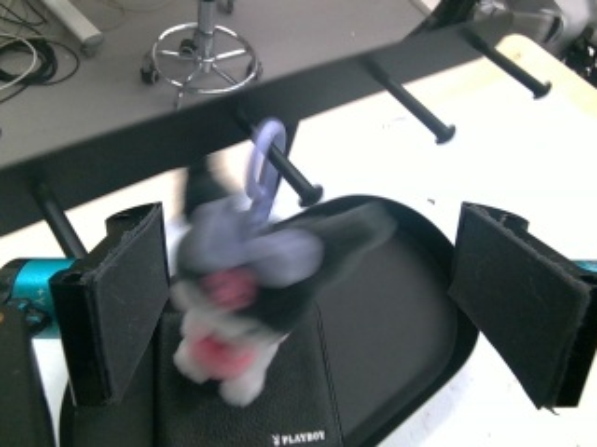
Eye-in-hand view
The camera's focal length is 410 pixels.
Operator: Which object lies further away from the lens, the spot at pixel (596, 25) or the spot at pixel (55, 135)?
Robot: The spot at pixel (596, 25)
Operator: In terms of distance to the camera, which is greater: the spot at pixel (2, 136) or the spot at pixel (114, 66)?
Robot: The spot at pixel (114, 66)
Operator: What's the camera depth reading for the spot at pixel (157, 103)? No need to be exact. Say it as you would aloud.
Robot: One hundred twenty-nine centimetres
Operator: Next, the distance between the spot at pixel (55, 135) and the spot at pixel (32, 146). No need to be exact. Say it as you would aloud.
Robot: Seven centimetres
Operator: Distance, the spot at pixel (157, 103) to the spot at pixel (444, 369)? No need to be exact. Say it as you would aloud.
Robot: One hundred twenty-four centimetres
